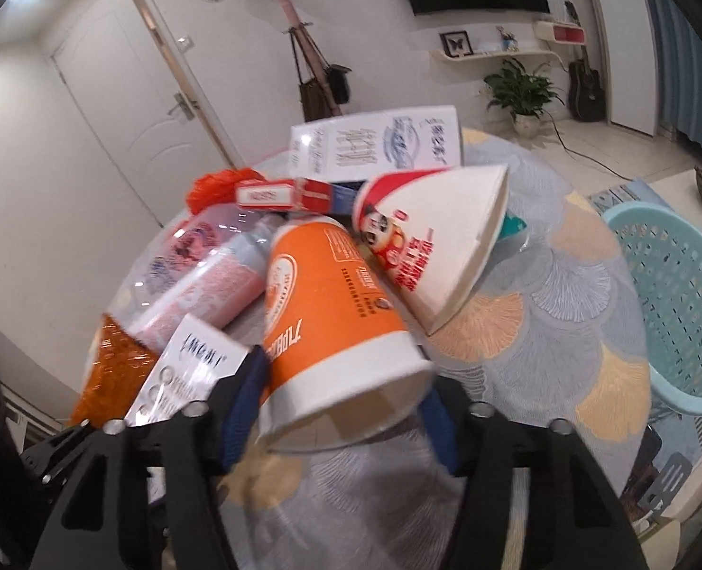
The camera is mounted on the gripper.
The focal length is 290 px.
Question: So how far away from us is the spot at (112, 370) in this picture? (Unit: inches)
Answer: 5.7 in

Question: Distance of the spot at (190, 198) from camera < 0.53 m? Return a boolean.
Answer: true

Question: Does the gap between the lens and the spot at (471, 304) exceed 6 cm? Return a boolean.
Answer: true

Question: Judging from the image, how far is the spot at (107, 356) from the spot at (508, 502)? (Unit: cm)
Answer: 22.7 cm

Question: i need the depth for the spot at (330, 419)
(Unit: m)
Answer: 0.095 m

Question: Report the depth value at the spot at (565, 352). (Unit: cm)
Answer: 11.4 cm

